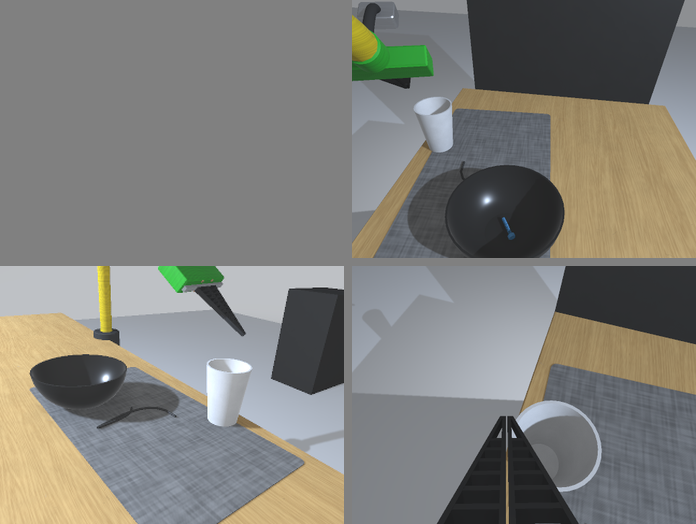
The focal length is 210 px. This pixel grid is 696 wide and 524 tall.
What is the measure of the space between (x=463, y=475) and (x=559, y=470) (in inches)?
32.02

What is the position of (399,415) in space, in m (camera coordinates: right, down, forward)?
(-0.659, 0.110, 1.064)

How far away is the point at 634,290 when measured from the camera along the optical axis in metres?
0.485

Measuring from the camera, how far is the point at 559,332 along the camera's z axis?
386 millimetres

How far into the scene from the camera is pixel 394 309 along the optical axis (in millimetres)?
1419

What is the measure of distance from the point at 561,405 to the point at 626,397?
176mm

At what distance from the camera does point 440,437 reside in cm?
102.9

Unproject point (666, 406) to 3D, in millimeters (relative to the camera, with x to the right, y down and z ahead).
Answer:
(208, 16, 327)

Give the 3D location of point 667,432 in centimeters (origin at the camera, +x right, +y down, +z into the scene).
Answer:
(19.7, 5.0, 30.9)

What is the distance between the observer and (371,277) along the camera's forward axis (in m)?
1.569

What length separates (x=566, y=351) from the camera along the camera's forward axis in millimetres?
366

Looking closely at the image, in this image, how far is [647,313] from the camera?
525mm

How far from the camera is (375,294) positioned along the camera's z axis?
4.850 feet

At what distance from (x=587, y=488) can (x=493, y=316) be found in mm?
1382

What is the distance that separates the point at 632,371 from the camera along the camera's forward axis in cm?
35.5
